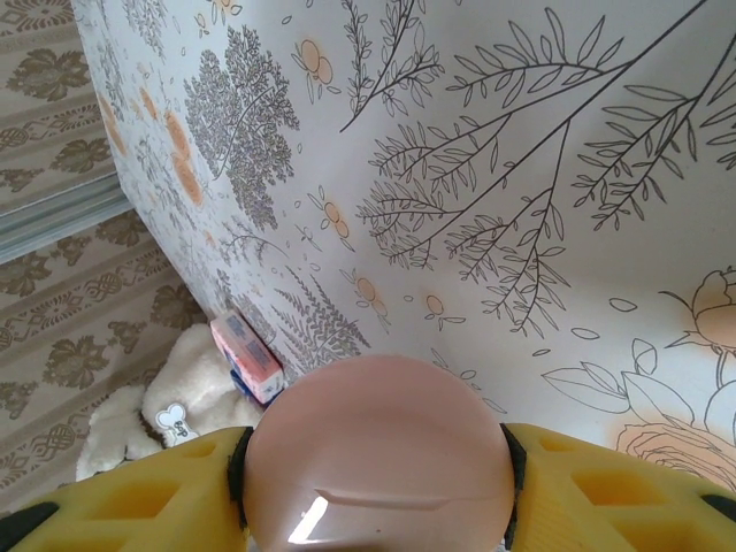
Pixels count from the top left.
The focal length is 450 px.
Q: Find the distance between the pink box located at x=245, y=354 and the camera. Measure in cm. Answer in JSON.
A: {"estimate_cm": 38.6}
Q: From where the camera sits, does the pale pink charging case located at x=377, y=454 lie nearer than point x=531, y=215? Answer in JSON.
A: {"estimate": true}
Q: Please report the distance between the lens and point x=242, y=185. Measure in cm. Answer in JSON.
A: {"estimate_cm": 24.9}
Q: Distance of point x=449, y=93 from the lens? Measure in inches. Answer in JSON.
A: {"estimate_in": 4.4}
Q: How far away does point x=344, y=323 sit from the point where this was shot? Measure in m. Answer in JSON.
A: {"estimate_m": 0.238}
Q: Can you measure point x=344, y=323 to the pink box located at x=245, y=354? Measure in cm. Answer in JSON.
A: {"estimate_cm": 18.1}
